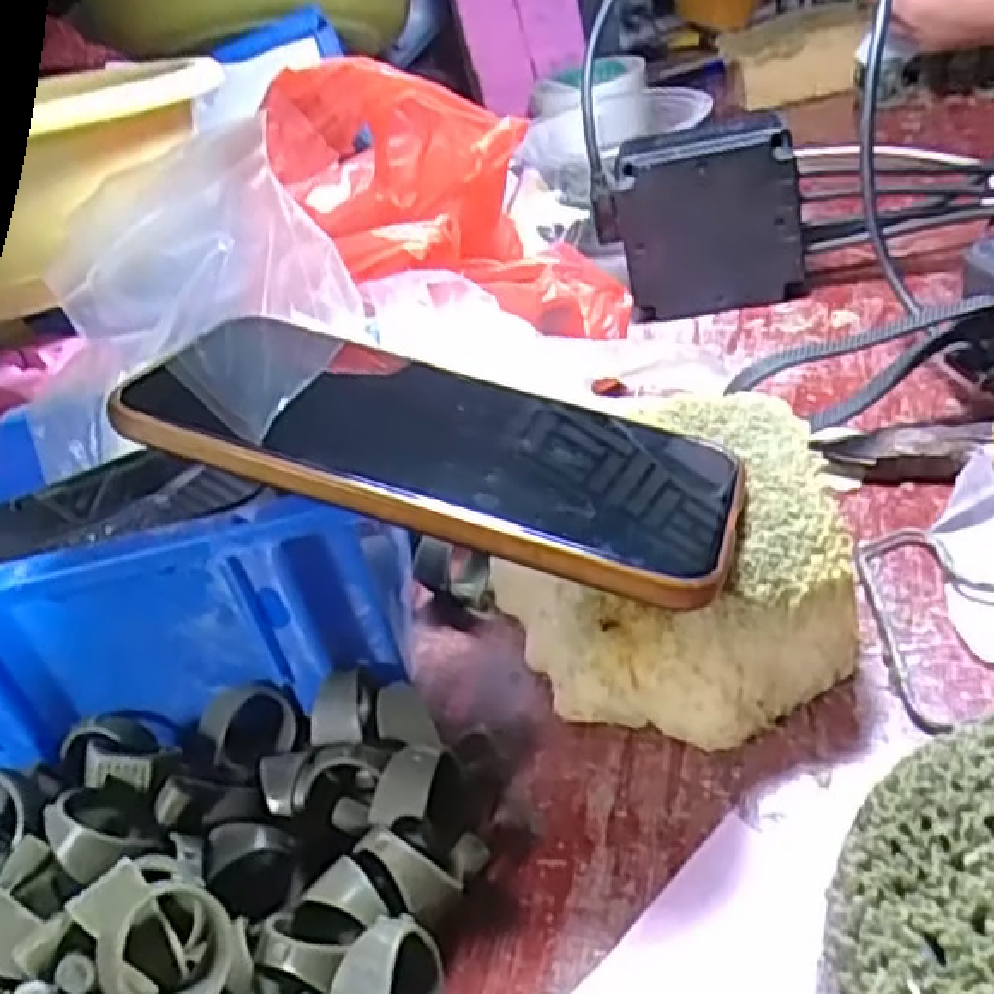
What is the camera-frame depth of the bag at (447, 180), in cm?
41.1
